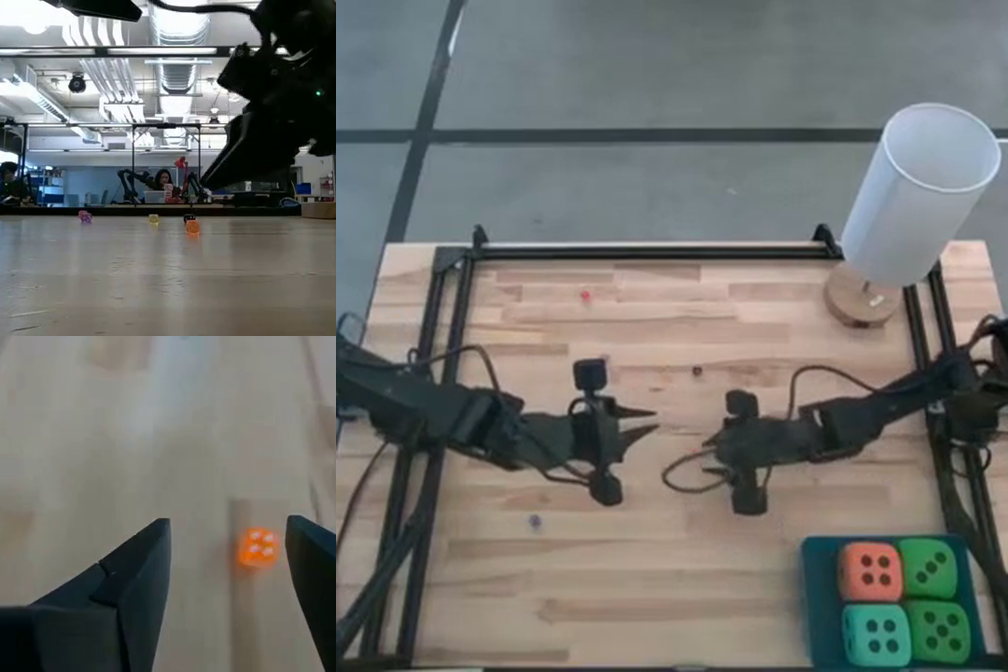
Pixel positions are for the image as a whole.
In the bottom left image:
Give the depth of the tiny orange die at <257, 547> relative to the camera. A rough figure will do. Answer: 6 in or so.
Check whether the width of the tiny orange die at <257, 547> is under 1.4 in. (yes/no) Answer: Yes.
